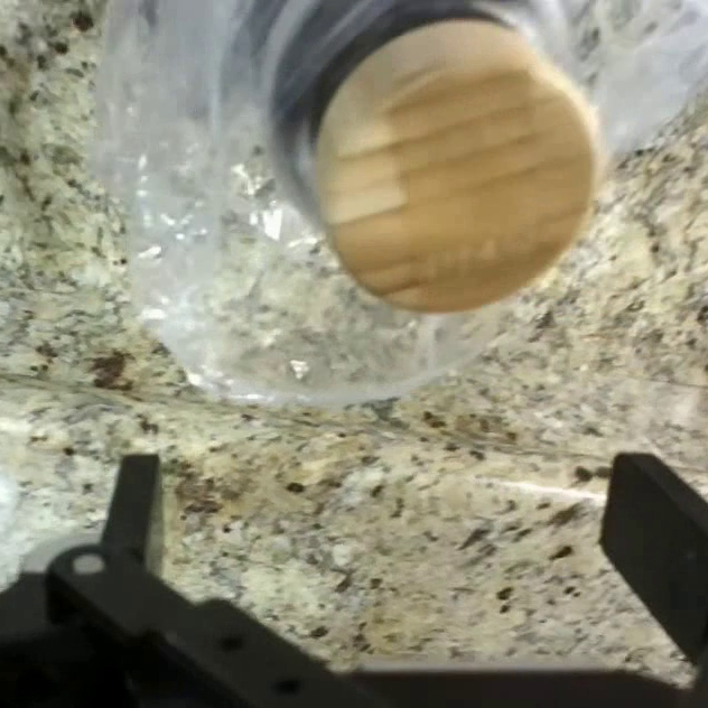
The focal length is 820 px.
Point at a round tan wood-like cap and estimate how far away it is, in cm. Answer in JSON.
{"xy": [457, 152], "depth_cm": 14.2}
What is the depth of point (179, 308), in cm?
24.6
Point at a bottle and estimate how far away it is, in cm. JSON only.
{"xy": [357, 147], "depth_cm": 14.1}
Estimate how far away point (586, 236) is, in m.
0.400
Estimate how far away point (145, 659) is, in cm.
9.3
